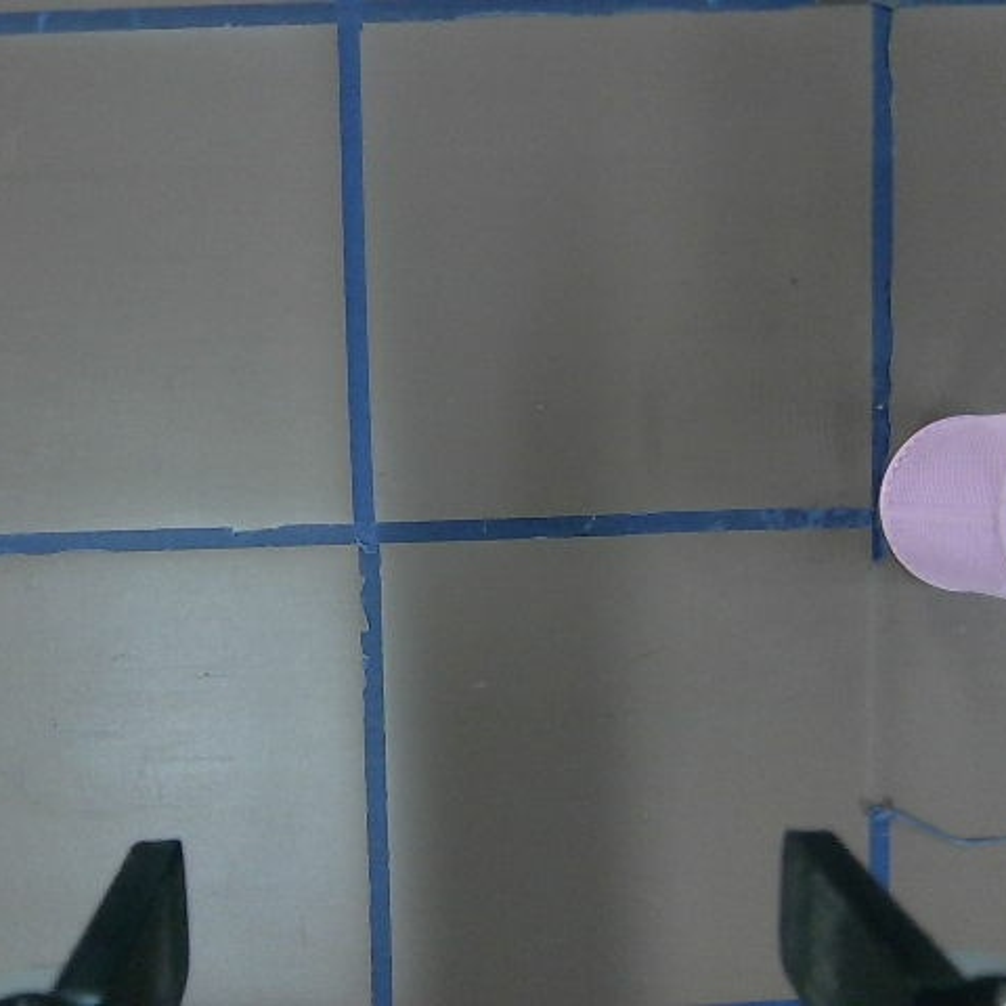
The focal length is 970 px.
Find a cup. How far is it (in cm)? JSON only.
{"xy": [983, 516], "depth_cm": 37.4}
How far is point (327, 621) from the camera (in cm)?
45.9
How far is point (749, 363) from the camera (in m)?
0.453
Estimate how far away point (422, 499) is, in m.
0.456
